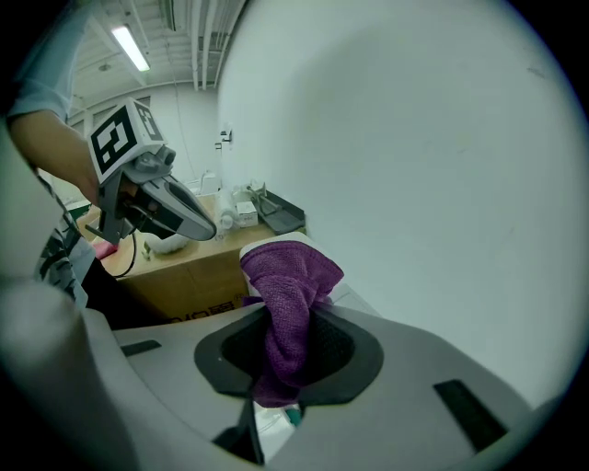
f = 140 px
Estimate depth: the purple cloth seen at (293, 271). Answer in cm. About 9.6cm.
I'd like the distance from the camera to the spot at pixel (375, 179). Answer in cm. About 21.7cm.
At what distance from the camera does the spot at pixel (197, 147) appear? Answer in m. Approximately 2.313m.
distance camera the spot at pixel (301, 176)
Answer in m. Estimated at 0.391m.
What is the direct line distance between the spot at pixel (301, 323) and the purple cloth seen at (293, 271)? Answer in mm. approx 35mm
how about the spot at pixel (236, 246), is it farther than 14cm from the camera yes
